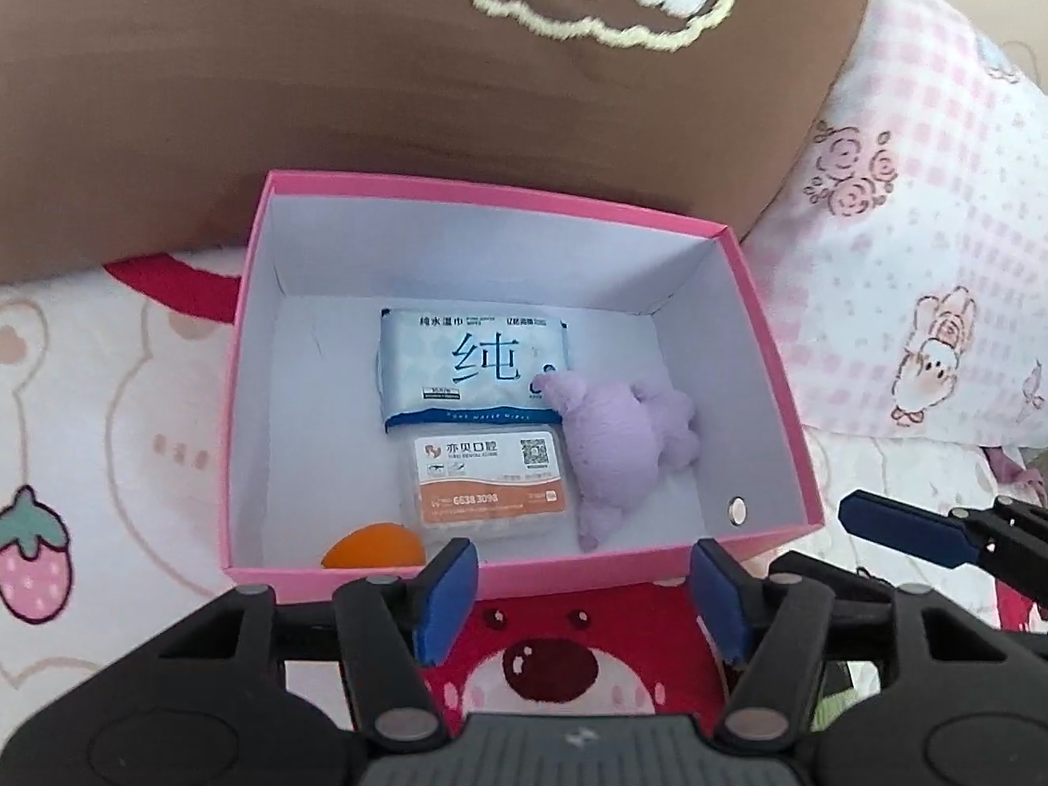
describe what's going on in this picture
an open box with pink edges sits on bedding covered in cartoon prints, with a few small items inside it. black gripper fingers with blue pads reach in from the bottom, and there's a big brown cushion behind the box and a patterned pillow to the right.

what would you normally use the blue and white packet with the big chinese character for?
wiping hands or surfaces clean

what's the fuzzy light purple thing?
it looks like a small plush toy.

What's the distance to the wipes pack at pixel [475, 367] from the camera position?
About 35.5 centimeters

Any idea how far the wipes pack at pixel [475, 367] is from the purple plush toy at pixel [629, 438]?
About 10.1 centimeters

